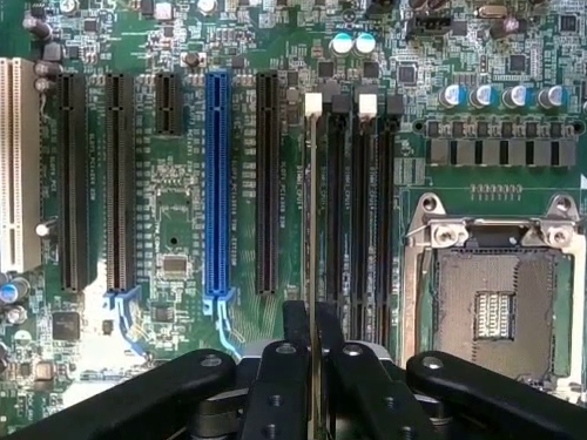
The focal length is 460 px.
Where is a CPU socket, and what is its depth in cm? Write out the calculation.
Pixel: (498, 298)
Edges: (401, 294), (584, 298)
Apparent span = sqrt((584 - 401)**2 + (298 - 294)**2) = 183 px
Physical span ~ 7.7 cm
Depth = focal length * physical span / apparent span = 460 * 7.7 / 183 = 19.4 cm
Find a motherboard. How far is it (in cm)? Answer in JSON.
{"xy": [181, 62], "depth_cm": 19.4}
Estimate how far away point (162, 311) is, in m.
0.20
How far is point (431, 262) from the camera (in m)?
0.19
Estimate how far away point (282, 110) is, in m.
0.19
